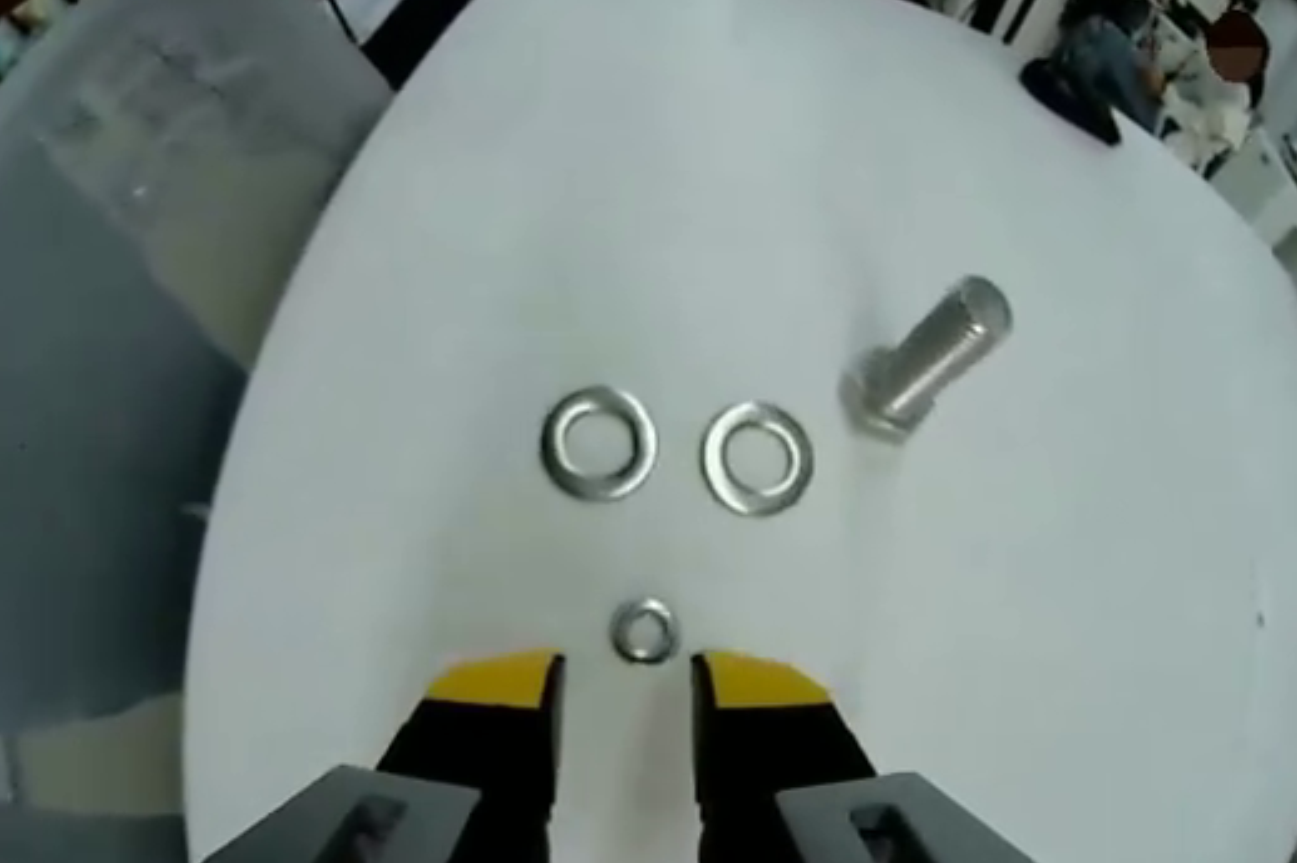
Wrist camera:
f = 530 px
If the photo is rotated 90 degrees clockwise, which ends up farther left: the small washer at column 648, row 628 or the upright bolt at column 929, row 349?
the small washer
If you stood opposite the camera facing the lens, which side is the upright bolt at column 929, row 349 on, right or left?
left
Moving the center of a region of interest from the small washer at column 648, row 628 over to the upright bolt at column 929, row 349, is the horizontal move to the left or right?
right
